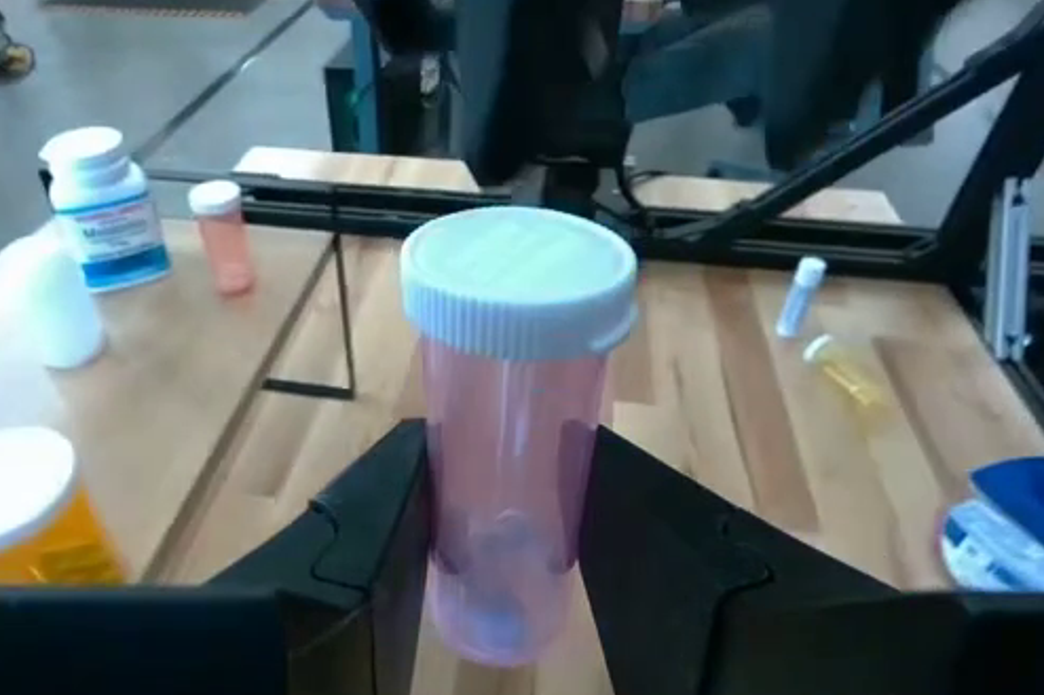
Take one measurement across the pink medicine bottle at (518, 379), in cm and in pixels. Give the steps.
Real span ≈ 6.8 cm
Opposite edges: (518, 208), (518, 664)
Span in pixels = 664 - 208 = 456 px
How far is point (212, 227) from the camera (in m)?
0.37
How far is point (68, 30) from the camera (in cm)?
401.8
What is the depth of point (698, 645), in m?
0.06
